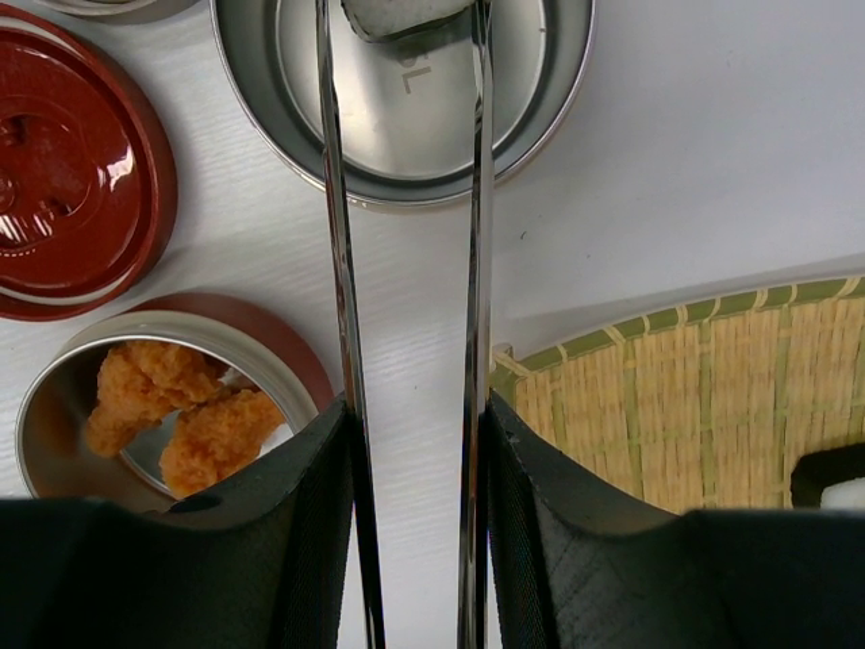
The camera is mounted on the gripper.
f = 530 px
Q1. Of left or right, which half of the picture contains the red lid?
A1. left

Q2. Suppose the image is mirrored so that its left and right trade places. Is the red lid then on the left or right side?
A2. right

